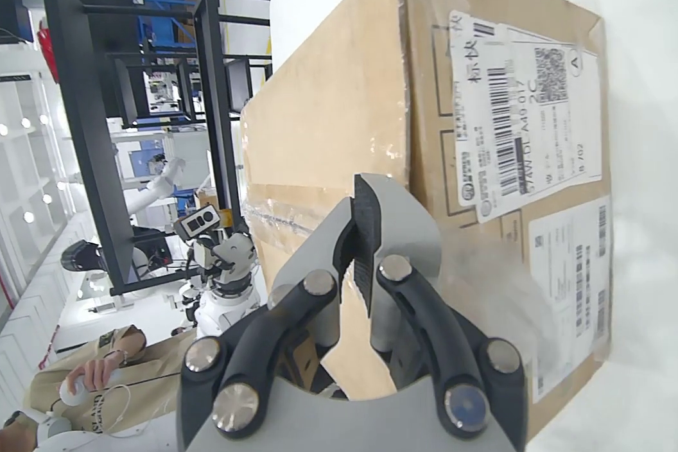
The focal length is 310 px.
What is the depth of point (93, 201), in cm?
72.8
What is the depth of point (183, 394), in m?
0.06
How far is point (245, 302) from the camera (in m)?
0.52
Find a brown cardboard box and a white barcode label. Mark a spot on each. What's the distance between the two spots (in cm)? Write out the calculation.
Brown cardboard box: pixel (363, 97), depth ≈ 11.9 cm
White barcode label: pixel (525, 93), depth ≈ 13.9 cm
Offset across the image ≈ 7.4 cm
Depth offset = 13.9 - 11.9 = 2.0 cm
Distance = √(offset across the image² + depth offset²) = √(7.4² + 2.0²) = 7.7 cm
